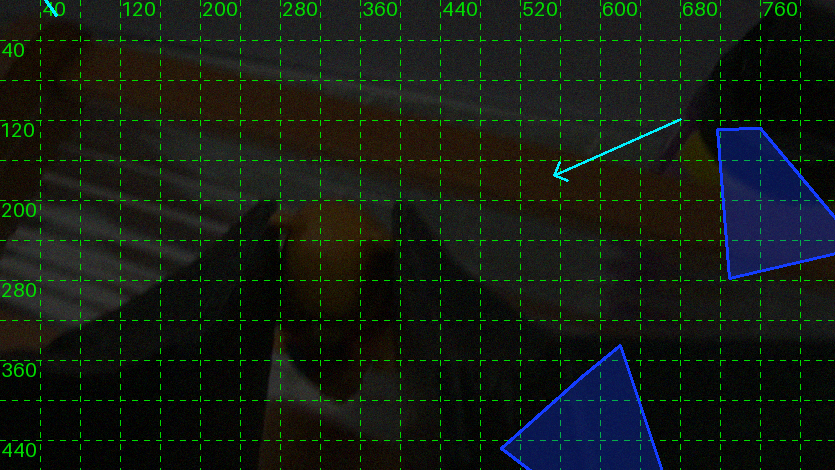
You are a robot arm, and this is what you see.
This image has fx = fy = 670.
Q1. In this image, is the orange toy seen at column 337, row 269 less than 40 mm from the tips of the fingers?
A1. yes

